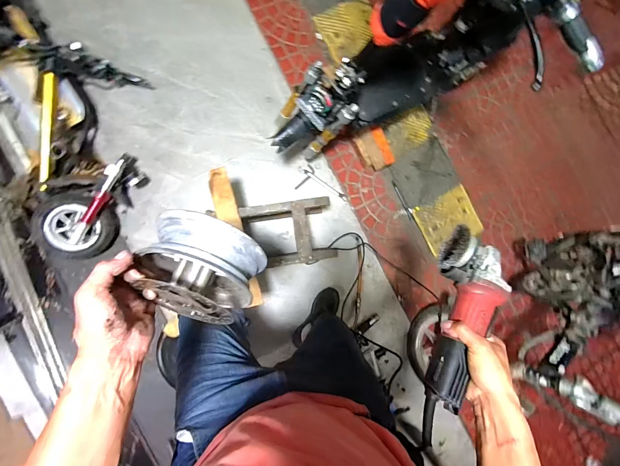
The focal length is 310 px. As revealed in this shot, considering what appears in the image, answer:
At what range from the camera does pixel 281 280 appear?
1.350 meters

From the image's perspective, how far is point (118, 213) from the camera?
1253mm

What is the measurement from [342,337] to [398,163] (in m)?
0.876

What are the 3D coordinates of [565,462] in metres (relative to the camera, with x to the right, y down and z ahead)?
(1.213, 1.086, 1.461)

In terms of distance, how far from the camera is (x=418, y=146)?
4.603 ft

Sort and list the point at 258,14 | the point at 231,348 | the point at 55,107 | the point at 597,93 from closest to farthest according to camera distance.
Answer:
the point at 231,348
the point at 55,107
the point at 258,14
the point at 597,93

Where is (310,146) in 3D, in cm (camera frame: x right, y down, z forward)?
(0.1, -32.5, 116.6)

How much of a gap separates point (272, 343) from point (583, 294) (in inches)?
49.11

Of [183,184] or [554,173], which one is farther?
[554,173]

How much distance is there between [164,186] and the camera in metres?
1.300

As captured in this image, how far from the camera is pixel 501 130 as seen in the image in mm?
1514

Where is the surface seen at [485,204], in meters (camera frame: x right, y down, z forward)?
(0.852, -0.140, 1.495)

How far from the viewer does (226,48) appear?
130.9 centimetres

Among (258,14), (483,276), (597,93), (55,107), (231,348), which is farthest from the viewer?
(597,93)

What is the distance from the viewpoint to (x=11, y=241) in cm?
117.2

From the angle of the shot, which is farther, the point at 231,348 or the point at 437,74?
the point at 437,74

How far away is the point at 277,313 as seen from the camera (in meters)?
1.328

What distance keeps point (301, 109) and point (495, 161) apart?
107.6 centimetres

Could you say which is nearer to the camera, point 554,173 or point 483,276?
point 483,276

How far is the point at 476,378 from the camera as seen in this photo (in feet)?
1.444

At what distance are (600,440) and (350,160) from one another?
179.5cm

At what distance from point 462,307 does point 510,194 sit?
4.134 feet

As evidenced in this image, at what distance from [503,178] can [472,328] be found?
4.205 feet
